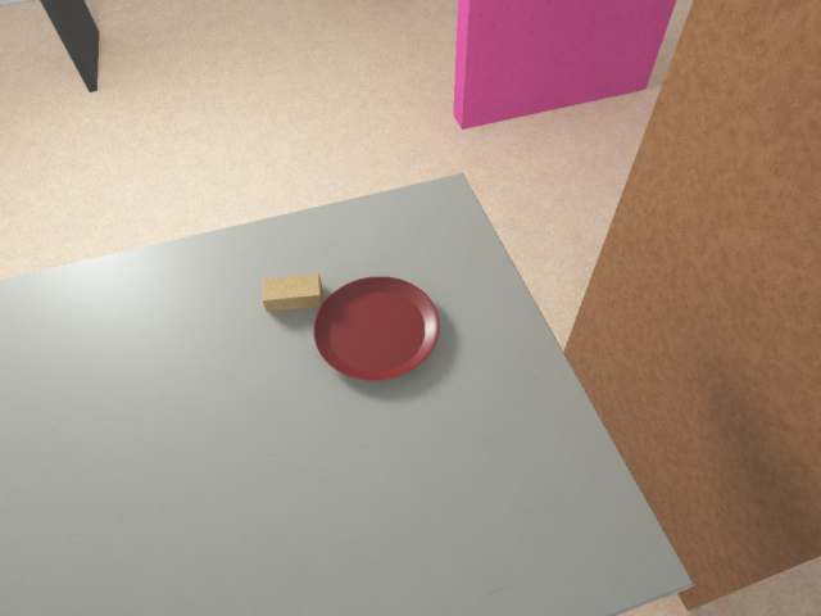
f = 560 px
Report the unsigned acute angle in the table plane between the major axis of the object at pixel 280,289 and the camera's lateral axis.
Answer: Roughly 6 degrees
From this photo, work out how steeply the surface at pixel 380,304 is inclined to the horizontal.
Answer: Roughly 0 degrees
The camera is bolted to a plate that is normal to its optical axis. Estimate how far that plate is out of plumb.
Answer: Roughly 54 degrees
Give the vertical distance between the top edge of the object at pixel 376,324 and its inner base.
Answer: Roughly 1.0 cm
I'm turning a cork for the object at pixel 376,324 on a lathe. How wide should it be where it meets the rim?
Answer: Roughly 14.4 cm
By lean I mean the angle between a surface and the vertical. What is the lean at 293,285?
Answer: Roughly 90 degrees
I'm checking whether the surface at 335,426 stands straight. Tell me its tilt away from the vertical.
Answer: Roughly 90 degrees
